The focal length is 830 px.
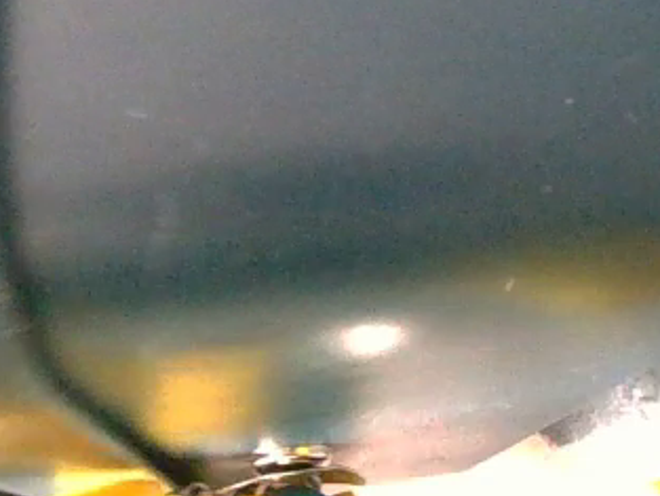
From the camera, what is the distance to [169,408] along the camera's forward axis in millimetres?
77

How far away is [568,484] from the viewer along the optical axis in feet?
0.548

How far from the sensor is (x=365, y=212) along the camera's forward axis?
0.183 feet

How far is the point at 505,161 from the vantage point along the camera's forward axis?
56 millimetres

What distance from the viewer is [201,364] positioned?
6.5cm

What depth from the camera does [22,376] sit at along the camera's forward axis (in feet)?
0.204

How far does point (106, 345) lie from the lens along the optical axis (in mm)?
60
